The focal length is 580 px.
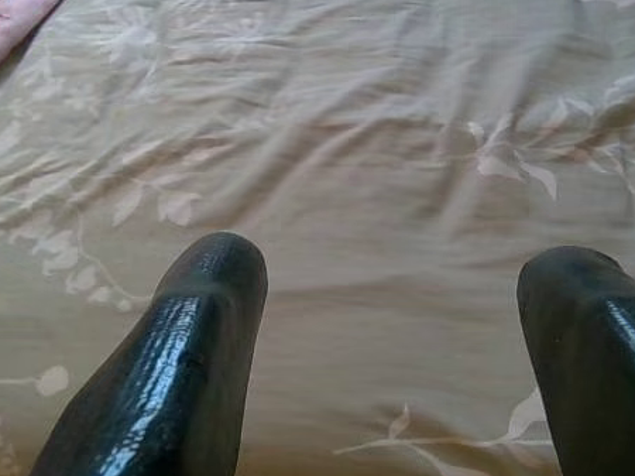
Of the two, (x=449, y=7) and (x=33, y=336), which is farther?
(x=449, y=7)

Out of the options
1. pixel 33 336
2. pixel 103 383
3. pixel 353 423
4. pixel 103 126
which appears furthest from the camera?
pixel 103 126

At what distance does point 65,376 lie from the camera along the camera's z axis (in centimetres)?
38.4

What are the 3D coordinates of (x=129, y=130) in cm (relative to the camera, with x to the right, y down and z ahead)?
(-16.4, -9.4, 50.3)

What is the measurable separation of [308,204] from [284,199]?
20 millimetres

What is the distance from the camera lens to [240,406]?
88 millimetres

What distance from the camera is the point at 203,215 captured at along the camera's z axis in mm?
438

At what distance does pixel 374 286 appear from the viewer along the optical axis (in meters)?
0.38

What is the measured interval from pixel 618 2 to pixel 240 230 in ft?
1.34

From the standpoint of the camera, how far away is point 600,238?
1.219ft

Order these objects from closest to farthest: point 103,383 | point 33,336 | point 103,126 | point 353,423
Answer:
point 103,383 < point 353,423 < point 33,336 < point 103,126

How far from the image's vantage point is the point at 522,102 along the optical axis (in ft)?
1.47

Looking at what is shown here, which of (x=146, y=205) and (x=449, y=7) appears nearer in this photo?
(x=146, y=205)

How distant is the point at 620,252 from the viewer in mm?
363

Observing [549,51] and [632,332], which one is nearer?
[632,332]

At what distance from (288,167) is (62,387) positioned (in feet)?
0.73

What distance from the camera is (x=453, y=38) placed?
1.669 ft

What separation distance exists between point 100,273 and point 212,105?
178mm

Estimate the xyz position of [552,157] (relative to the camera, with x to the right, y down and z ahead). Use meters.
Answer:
(0.177, -0.060, 0.412)

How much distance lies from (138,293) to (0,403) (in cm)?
11.1

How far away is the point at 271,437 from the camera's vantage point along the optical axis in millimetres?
341

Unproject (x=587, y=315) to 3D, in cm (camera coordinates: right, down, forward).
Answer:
(3.7, 1.1, 7.4)

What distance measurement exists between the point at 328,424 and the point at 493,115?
0.893 feet
